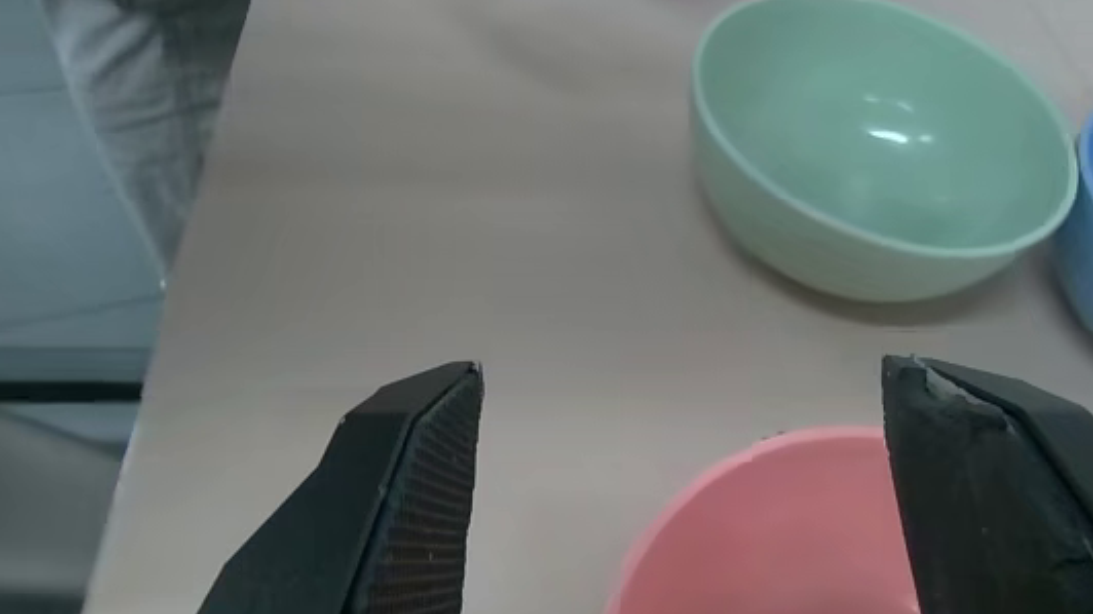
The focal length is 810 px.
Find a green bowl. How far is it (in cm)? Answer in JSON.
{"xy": [882, 144], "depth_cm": 32.6}
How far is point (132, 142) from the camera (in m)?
0.80
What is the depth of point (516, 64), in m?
0.33
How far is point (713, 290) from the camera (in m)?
0.28
